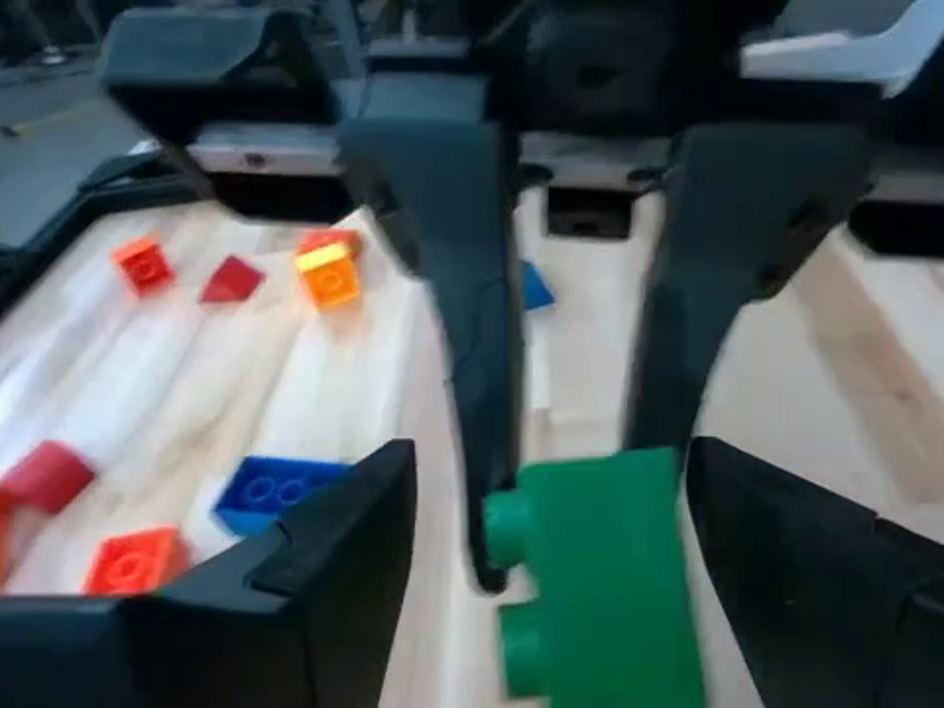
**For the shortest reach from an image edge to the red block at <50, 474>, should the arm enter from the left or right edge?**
left

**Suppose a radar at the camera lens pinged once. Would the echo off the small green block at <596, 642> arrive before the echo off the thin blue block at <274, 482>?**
yes

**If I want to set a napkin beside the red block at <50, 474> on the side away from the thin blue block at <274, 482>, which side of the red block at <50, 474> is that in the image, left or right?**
left

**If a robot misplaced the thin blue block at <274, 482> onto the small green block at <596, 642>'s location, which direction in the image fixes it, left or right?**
left

